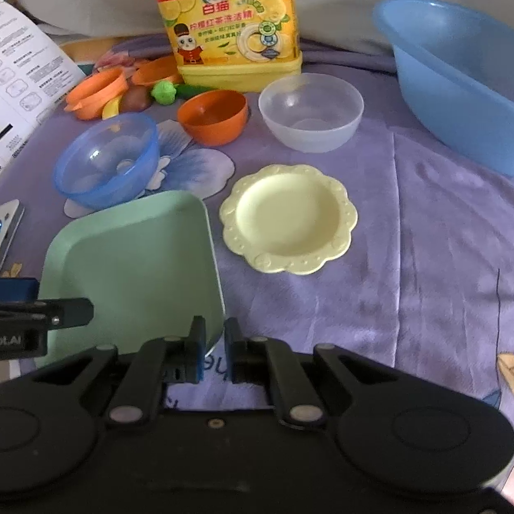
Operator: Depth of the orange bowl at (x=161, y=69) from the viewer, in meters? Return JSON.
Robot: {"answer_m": 0.391}
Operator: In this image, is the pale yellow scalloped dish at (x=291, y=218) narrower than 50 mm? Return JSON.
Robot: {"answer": false}
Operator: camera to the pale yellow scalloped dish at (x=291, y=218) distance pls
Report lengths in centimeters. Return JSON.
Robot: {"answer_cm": 21.6}
